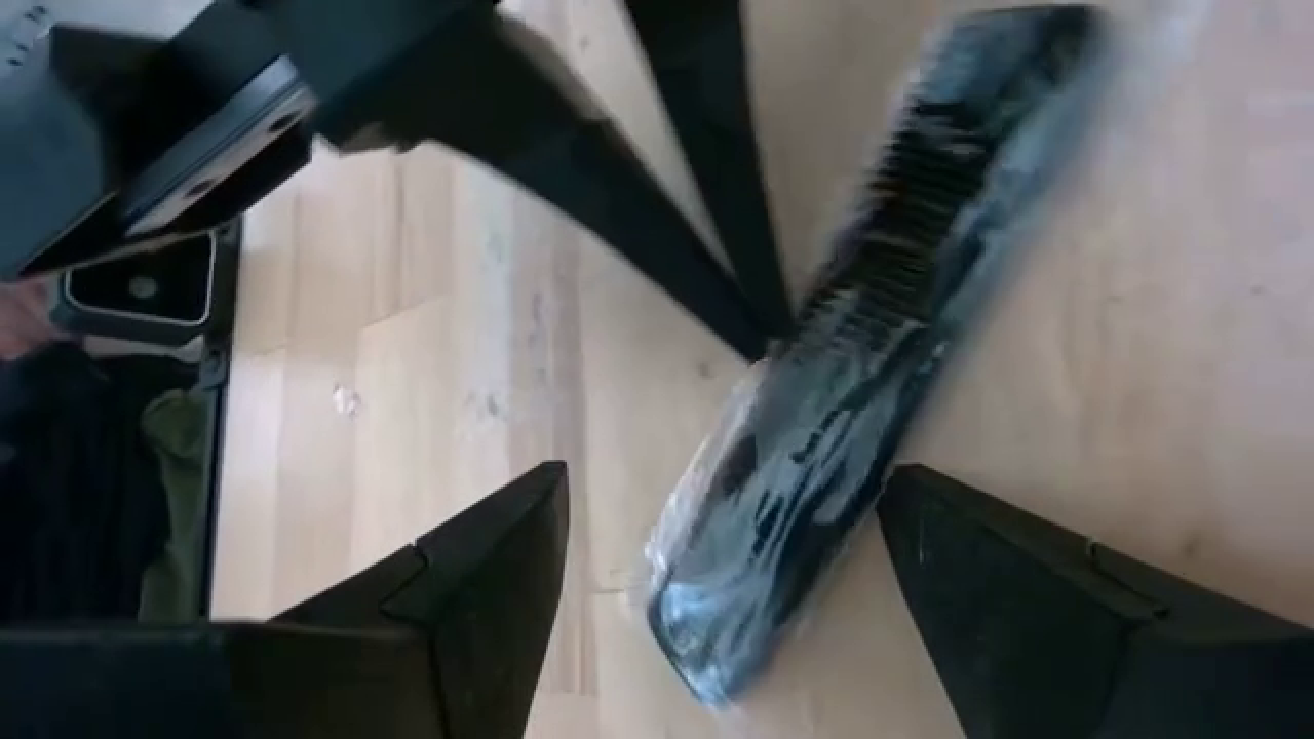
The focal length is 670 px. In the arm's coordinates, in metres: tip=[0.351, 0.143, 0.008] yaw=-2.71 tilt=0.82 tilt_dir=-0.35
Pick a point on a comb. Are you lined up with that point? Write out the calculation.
Comb: pixel (863, 391)
Going straight down, the gripper lands at: (733, 489)
Offset right in the image ~ 0.023 m
Offset up in the image ~ 0.015 m
Image right, in the arm's axes = (cos(yaw), sin(yaw)) = (cos(-2.71), sin(-2.71)) = (-0.908, -0.418)
Image up, in the arm's axes = (-sin(yaw), cos(yaw)) = (0.418, -0.908)
Move = offset right * image right + offset up * image up = 0.023 * (-0.908, -0.418) + 0.015 * (0.418, -0.908) = (-0.015, -0.023) m
New position = tip + move = (0.351, 0.143) + (-0.015, -0.023) = (0.336, 0.120) m
Length of the move = sqrt((-0.015)**2 + (-0.023)**2) = 0.027 m
Lined up (within 0.02 m)? 0.027 >= 0.02, so no
